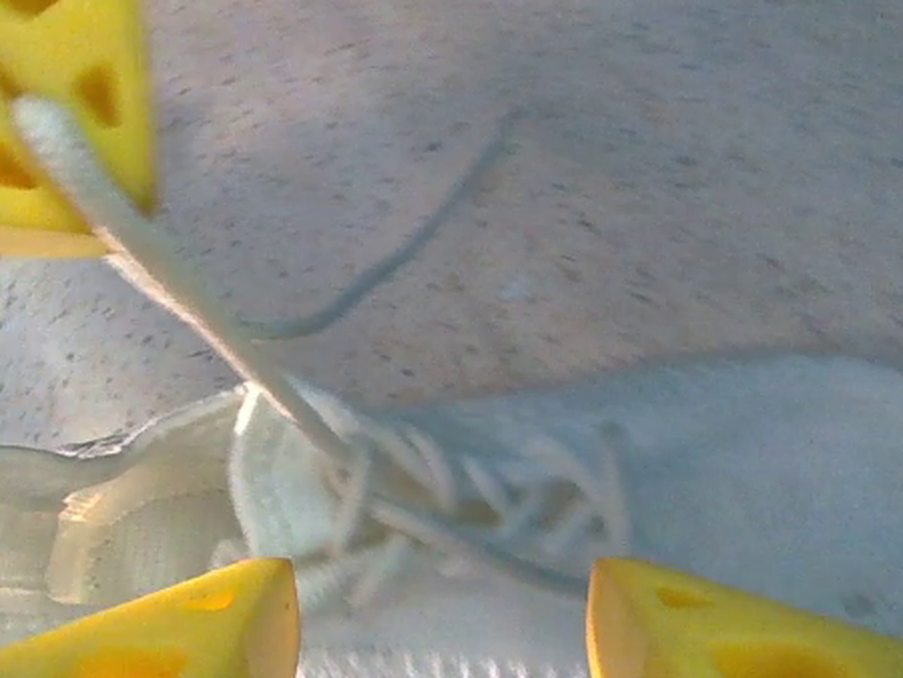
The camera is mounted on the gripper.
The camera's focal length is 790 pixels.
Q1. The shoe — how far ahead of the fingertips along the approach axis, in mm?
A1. 73 mm.

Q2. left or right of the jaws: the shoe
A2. Right.

